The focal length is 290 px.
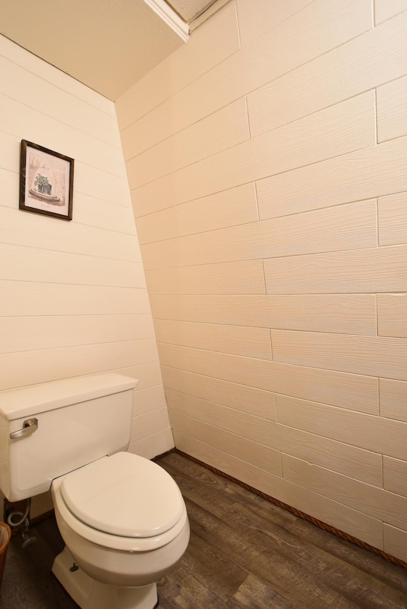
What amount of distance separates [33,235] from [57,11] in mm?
925

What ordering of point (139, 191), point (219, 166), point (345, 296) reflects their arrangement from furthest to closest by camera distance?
point (139, 191) > point (219, 166) > point (345, 296)

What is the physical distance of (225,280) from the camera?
1.46 m

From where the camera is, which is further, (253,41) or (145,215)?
(145,215)

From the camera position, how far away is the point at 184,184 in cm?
150

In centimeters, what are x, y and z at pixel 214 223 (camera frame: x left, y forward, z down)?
(-5, 144, -40)

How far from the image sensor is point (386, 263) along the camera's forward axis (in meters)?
1.02

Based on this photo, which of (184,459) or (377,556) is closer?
(377,556)

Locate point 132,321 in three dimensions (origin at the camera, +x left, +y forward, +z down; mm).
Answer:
(435, 1784, 105)

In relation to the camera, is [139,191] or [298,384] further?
[139,191]

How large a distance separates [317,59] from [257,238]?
0.65m

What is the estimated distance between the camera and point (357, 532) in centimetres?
122

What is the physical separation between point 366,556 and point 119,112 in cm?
244

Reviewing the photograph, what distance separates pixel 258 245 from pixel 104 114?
120 centimetres

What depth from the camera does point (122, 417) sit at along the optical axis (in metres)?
1.34

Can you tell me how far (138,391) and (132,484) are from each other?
2.56 ft

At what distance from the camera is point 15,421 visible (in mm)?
1013

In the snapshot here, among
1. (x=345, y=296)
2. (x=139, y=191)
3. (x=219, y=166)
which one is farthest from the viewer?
(x=139, y=191)

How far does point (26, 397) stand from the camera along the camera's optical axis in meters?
1.12

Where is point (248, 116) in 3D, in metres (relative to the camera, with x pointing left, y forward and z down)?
(-0.19, 1.23, -0.78)

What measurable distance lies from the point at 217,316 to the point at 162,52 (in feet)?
4.26

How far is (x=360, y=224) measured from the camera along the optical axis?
105cm

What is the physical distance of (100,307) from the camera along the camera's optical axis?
5.33 ft
